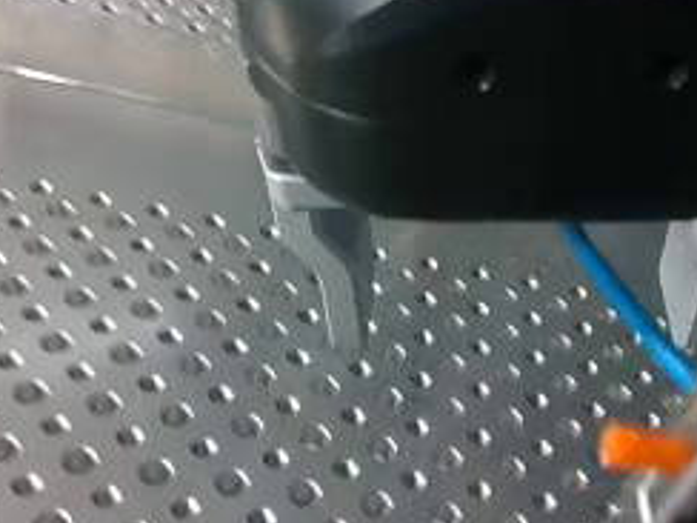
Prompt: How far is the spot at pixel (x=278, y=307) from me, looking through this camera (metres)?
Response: Roughly 0.296 m from the viewpoint.

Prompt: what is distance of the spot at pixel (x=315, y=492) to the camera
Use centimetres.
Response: Its depth is about 24.4 cm.

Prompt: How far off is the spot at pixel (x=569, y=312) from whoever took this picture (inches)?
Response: Roughly 12.4 in.

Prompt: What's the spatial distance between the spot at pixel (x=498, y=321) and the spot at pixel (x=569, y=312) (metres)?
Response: The distance is about 0.030 m.

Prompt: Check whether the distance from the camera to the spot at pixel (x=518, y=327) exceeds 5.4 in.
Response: yes

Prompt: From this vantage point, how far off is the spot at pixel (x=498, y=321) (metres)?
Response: 0.306 m.

